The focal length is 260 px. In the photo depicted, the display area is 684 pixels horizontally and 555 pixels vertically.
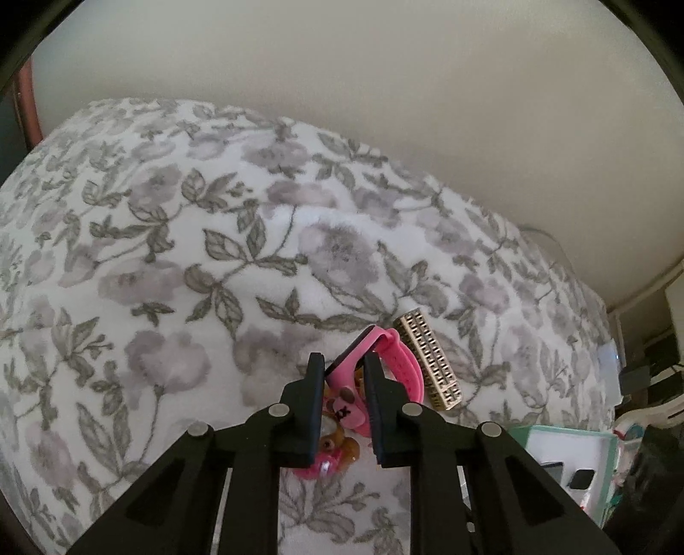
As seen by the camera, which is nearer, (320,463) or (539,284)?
(320,463)

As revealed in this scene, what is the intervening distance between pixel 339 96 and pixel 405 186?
0.535ft

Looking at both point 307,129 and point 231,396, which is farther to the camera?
point 307,129

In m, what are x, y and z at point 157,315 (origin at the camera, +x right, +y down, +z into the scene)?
(-0.132, 0.016, 0.156)

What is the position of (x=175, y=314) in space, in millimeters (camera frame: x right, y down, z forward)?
(-118, 15, 160)

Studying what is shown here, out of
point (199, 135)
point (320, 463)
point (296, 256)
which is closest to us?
point (320, 463)

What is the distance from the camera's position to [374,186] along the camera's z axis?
269mm

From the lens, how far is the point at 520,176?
11.43 inches

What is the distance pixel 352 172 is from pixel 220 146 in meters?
0.16

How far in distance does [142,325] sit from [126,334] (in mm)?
17

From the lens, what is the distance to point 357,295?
0.671 ft

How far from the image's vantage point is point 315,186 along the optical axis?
248mm

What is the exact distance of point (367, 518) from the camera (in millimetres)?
131

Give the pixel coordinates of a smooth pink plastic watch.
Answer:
(387,356)

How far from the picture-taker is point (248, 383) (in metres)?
0.16

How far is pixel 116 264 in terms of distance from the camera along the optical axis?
160 millimetres

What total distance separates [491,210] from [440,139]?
0.12 metres

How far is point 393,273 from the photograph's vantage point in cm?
22.0
